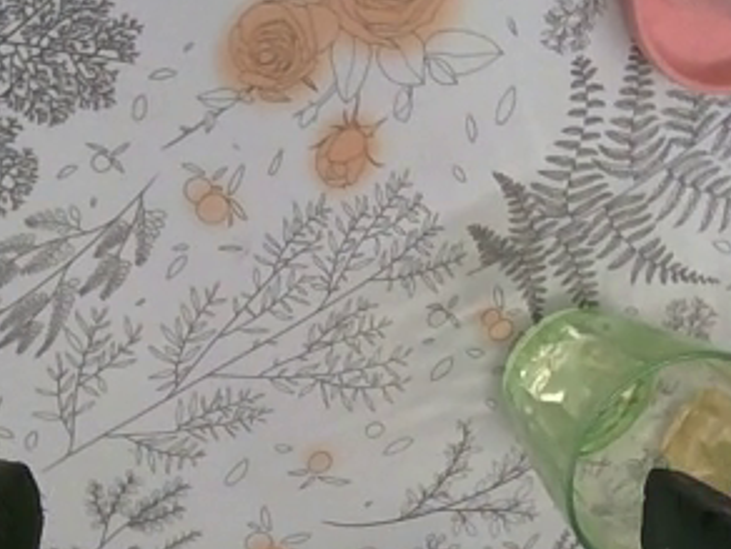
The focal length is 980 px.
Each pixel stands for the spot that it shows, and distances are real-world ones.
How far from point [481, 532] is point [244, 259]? About 0.140 m, straight-line.
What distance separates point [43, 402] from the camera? Approximately 0.316 m.
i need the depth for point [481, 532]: Depth: 0.367 m.
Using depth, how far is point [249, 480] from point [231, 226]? Just about 0.090 m.
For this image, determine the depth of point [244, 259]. It's about 0.320 m away.
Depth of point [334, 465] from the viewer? It's 0.346 m away.
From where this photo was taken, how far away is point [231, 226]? Roughly 0.316 m.
